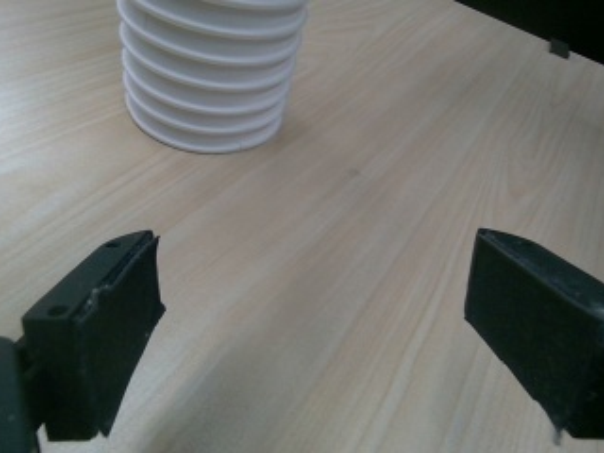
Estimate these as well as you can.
For the spot at (114, 282) and the spot at (251, 293), whose distance to the camera is larger? Answer: It would be the spot at (251, 293).
Which of the spot at (4, 44) and the spot at (78, 155) is at the front, depth-wise? Answer: The spot at (78, 155) is nearer the lens.
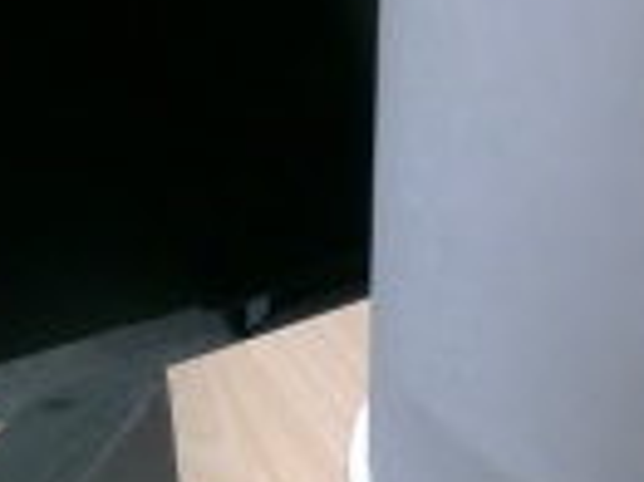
For the spot at (125, 395) and the spot at (204, 282), whose distance to the camera is larger? Answer: It would be the spot at (204, 282).
Which of the spot at (302, 371) and the spot at (253, 297) is at the front, depth-wise? Answer: The spot at (302, 371) is nearer the lens.
